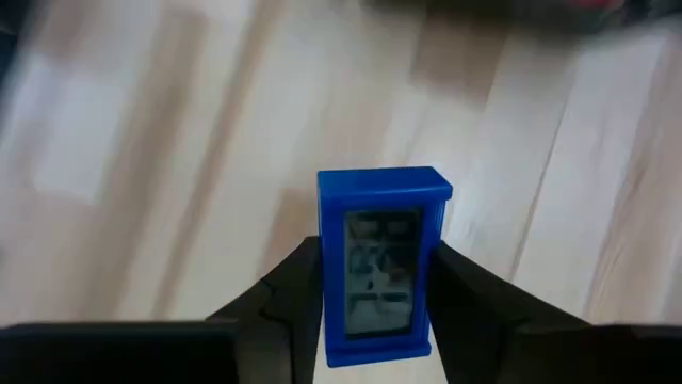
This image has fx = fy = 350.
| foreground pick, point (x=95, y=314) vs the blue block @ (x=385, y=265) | the blue block @ (x=385, y=265) |
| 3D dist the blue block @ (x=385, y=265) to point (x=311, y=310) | 26 millimeters |
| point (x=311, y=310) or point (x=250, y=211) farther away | point (x=250, y=211) |
